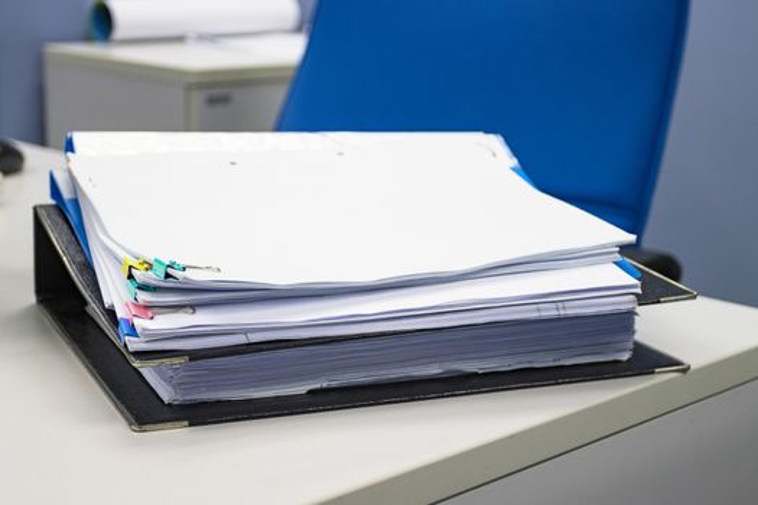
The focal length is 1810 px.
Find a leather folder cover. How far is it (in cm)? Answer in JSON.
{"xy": [150, 413], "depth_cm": 97.2}
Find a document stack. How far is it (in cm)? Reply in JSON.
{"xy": [340, 258], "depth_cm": 101.1}
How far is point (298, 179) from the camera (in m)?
1.122
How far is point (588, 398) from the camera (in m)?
1.026
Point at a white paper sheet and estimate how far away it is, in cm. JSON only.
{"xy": [334, 212], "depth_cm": 107.3}
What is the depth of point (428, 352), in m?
1.021
